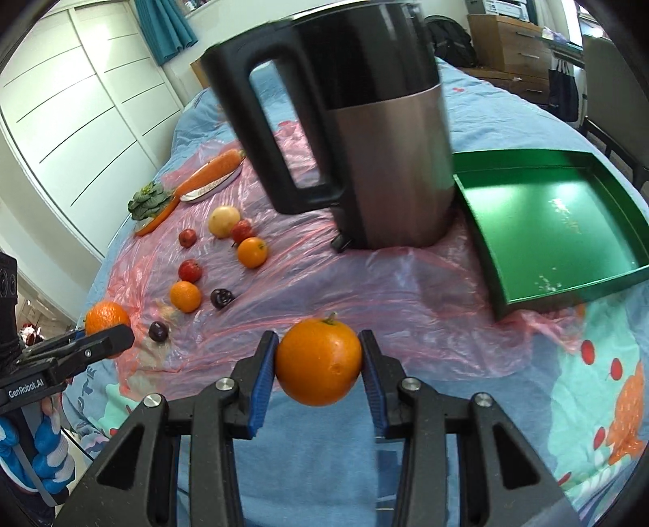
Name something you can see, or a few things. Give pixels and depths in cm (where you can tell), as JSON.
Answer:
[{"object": "kettle", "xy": [390, 162], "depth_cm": 17.6}, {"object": "green tray", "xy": [609, 284]}]

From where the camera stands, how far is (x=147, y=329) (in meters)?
0.312

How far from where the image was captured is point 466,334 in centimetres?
16.5

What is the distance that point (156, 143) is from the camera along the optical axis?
1.232 meters

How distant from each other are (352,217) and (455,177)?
12.8 centimetres

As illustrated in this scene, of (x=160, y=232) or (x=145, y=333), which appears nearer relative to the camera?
(x=145, y=333)

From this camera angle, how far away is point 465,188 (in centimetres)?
26.2

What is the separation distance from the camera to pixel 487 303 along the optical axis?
0.172 m

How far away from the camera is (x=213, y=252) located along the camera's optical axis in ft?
1.161

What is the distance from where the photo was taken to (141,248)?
46.8cm

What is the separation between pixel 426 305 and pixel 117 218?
1401 mm

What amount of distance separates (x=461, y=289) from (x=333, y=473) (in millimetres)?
182

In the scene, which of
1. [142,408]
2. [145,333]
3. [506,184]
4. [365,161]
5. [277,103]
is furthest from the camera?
[277,103]

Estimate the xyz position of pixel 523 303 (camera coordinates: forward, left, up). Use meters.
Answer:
(0.139, -0.154, -0.024)

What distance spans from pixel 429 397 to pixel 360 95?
17.4cm

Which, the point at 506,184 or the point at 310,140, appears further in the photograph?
the point at 506,184

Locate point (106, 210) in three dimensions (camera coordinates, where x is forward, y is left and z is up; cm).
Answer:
(89.4, 105.9, 31.0)

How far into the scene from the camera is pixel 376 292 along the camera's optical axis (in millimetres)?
218
